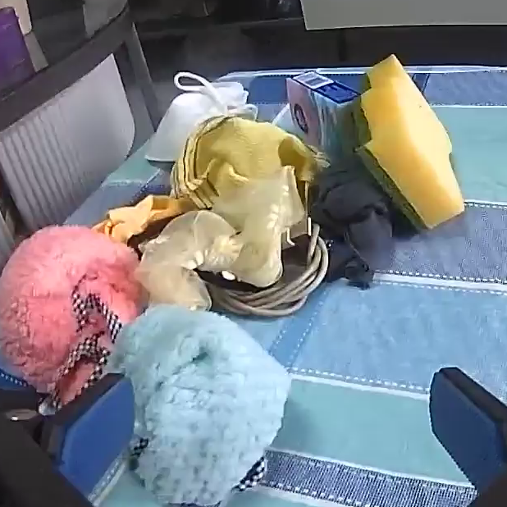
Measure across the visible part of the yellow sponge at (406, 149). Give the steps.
True span ≈ 8.7 cm
Endpoints: (366, 89), (452, 216)
Span in pixels = √((452 − 366)² + (216 − 89)²) = 153 px
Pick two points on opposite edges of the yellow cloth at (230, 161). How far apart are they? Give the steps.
True span ≈ 8.8 cm
Endpoints: (176, 164), (322, 157)
Span in pixels = √((322 − 176)² + (164 − 157)²) = 146 px
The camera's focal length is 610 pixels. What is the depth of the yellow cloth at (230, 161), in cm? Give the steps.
Distance from the camera = focal length × true span / span in pixels = 610 × 8.8 / 146 = 36.8 cm
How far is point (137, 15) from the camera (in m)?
1.666
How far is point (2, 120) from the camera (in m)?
0.561
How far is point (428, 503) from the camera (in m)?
0.201
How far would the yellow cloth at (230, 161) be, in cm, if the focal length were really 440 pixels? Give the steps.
Distance from the camera = focal length × true span / span in pixels = 440 × 8.8 / 146 = 26.5 cm
